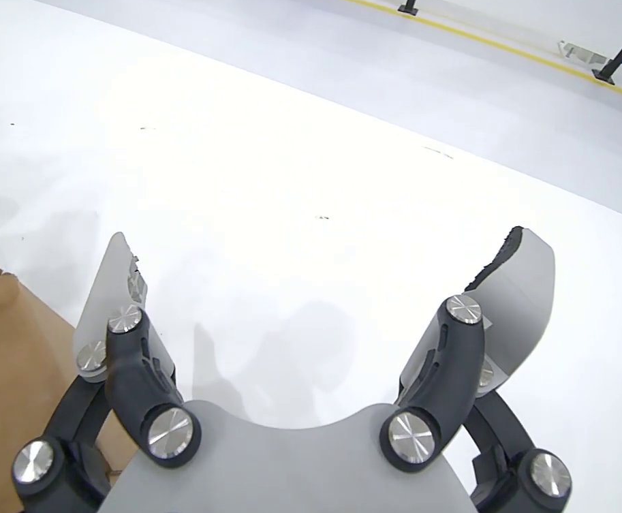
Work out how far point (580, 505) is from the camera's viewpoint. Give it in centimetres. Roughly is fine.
17 cm
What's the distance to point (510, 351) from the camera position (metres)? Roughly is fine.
0.08 m
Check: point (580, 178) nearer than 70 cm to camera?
nope
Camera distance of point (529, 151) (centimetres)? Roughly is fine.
142 cm
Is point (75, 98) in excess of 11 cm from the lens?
yep
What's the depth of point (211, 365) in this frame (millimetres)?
186 mm
